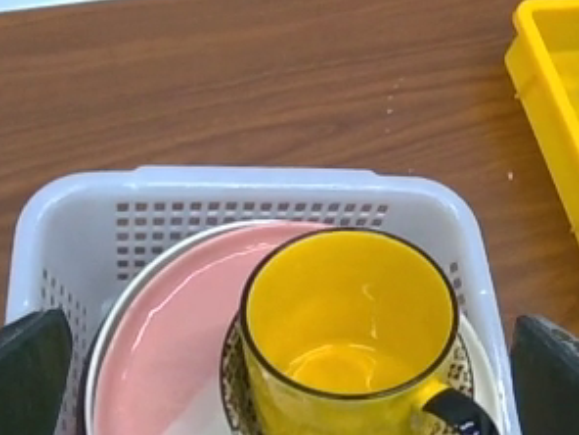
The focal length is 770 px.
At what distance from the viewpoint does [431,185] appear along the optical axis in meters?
0.465

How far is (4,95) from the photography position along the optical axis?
554mm

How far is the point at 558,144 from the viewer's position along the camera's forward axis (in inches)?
23.01

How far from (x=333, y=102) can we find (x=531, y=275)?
0.203m

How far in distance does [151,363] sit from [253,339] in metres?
0.106

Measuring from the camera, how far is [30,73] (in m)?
0.565

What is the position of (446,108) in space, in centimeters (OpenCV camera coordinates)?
(13.1, -9.0, 62.4)

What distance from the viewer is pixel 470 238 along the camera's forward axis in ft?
1.488

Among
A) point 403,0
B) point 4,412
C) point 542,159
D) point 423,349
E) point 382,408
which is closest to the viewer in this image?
point 4,412

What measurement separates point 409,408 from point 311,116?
1.112 feet

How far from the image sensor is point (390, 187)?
1.505 ft

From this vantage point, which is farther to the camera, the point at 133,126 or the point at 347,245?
the point at 133,126

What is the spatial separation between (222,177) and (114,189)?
0.197 ft

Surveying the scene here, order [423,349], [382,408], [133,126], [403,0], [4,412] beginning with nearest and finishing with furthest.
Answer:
1. [4,412]
2. [382,408]
3. [423,349]
4. [133,126]
5. [403,0]

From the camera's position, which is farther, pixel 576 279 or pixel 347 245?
pixel 576 279

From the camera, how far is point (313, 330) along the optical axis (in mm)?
341

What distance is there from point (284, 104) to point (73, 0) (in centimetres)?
18.6

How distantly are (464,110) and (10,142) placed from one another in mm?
352

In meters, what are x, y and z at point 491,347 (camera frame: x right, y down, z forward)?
(0.114, 0.073, 0.425)

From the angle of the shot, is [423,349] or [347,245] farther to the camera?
[347,245]

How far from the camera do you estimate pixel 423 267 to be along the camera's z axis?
324 millimetres

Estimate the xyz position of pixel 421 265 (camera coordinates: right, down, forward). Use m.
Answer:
(0.057, 0.020, 0.324)

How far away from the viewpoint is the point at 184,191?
0.436 metres
